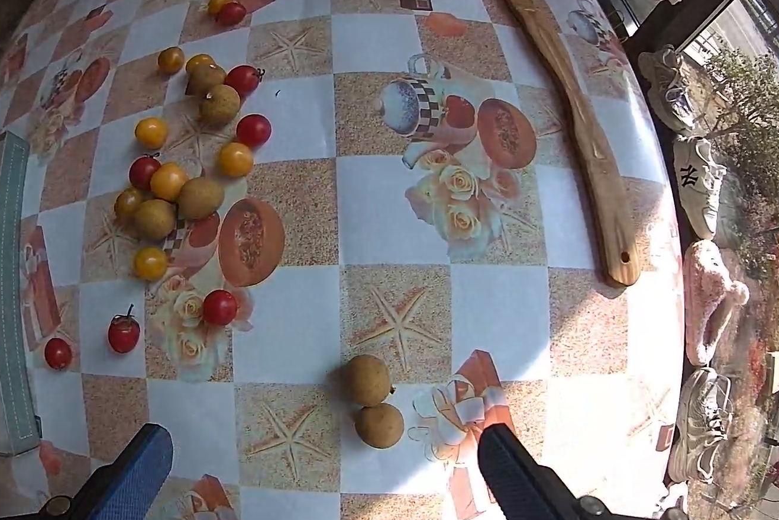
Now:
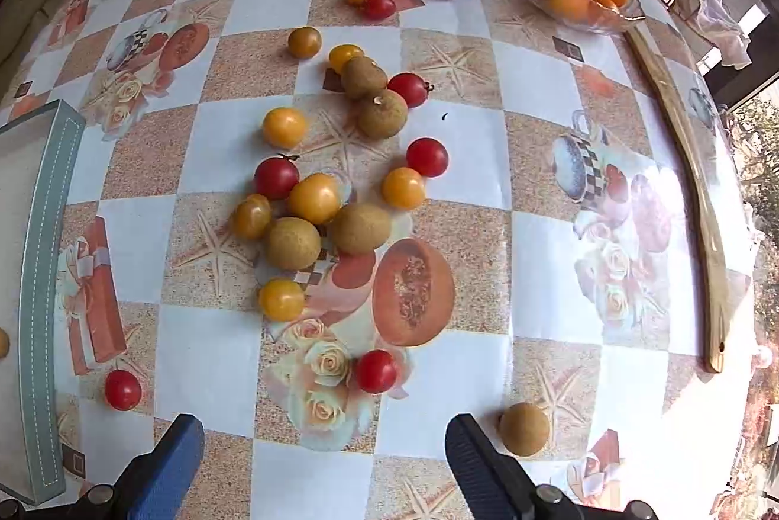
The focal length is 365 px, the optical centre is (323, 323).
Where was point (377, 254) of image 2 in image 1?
[220, 216]
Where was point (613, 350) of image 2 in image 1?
[465, 268]
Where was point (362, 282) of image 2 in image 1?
[210, 239]
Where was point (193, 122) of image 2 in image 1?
[97, 141]
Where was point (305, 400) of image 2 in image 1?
[177, 341]
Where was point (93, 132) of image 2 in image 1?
[33, 160]
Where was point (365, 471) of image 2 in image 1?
[230, 398]
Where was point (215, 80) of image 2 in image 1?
[111, 105]
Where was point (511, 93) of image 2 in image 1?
[342, 57]
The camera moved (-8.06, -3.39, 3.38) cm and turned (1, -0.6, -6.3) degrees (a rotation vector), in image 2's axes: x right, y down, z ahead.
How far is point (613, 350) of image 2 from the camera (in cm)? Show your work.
Match in image 1: (465, 268)
Lens distortion: too large to triangulate
Depth by eye ≈ 15.8 cm
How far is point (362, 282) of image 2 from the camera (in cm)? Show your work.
Match in image 1: (210, 239)
Lens distortion: small
Corrected for the turn = (210, 239) rotated by (-1, 0.6, 6.3) degrees = (224, 234)
Parallax in x = 224 - 362 = -138 px
Pixels from centre = 224 - 323 = -99 px
Depth = (focal length × move right - pixels from centre × move ahead) / parallax = (365 × (-8.06) - (-99) × 3.38) / (-138) = (-2941.9 - (-334.62)) / (-138) = -2607.28 / (-138) = 18.9 cm
